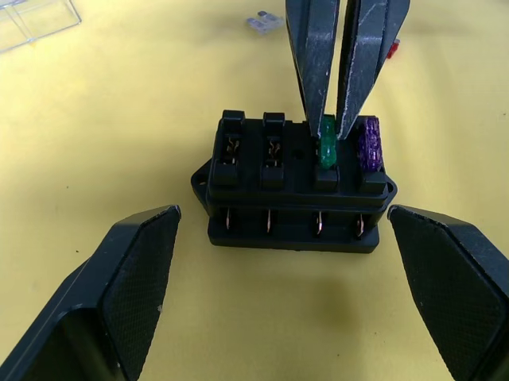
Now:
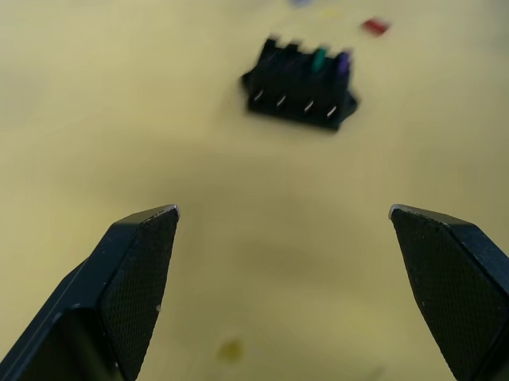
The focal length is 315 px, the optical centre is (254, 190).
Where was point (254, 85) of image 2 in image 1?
[216, 201]
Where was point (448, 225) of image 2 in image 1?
on the gripper
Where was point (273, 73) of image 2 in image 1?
[245, 178]
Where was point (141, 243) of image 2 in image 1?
on the gripper
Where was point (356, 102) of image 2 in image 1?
[394, 187]
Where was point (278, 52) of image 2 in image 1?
[248, 129]
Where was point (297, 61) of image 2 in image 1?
[285, 144]
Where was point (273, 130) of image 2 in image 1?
[264, 269]
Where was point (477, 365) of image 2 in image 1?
on the gripper
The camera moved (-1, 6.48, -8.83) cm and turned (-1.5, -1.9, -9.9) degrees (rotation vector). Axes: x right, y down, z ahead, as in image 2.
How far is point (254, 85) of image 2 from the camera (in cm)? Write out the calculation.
Match in image 1: (216, 201)
Lens distortion: small
Corrected for the turn = (216, 201) rotated by (1.5, 1.9, 9.9) degrees = (226, 187)
Parallax in y = 187 - 85 = 102 px
Pixels from centre = 187 - 190 = -3 px
Depth = (focal length * move down - pixels from centre * move ahead) / parallax = (315 * 6.48 - (-3) * (-8.83)) / 102 = (2041.2 - 26.49) / 102 = 2014.71 / 102 = 19.8 cm
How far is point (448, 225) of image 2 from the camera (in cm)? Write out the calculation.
Match in image 1: it moves with the camera, so can't triangulate
Estimated depth ~ 7.3 cm
